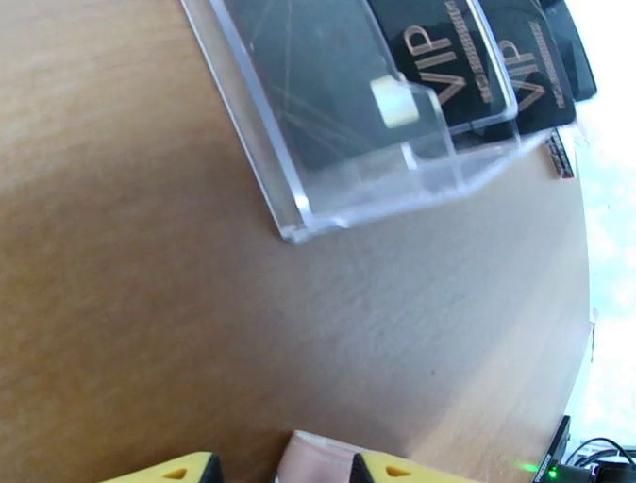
Question: Please tell me whether pixel [50, 372] or pixel [244, 70] is farther from the camera.
A: pixel [244, 70]
B: pixel [50, 372]
Answer: A

Question: Pixel [198, 108] and pixel [374, 439]: how much farther off is the second one?
A: 2.1 cm
B: 3.8 cm
C: 13.1 cm
D: 7.1 cm
Answer: B

Question: How far does the camera sit from pixel [86, 157]?
A: 7.1 cm
B: 5.0 cm
Answer: A

Question: Pixel [356, 283] is how far from the camera?
A: 12.3 cm
B: 8.2 cm
Answer: A

Question: Tell me the distance between the camera and pixel [506, 198].
A: 13.0 cm
B: 8.0 cm
C: 21.2 cm
Answer: C

